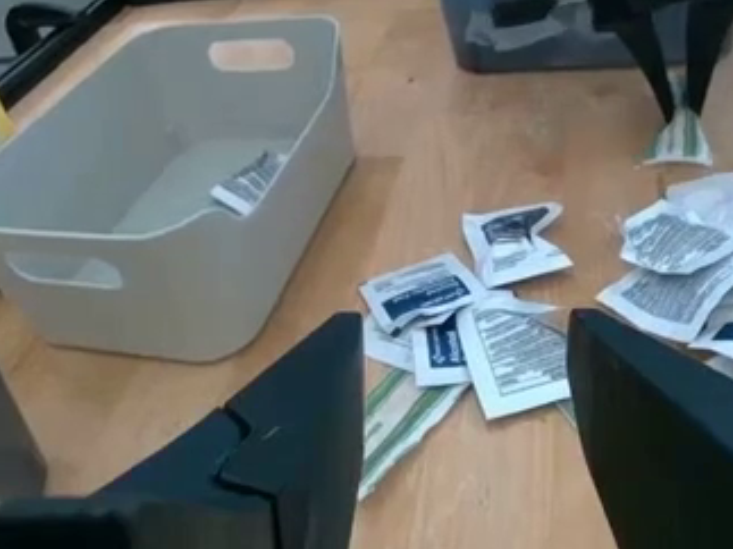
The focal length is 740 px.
The green-striped packet at [409, 407]: lateral and vertical shift needed to align the TCP?
Answer:
0.2 in left and 4.5 in down
To center the gripper on the white packet at [514, 257], go left or right?
Answer:
Right
Compute the distance along the gripper's forward axis from the finger tips to the green-striped packet at [409, 407].
Answer:
About 5.6 in
how far away is the white packet at [514, 257] from the camera in this shot
Answer:
About 13.1 in
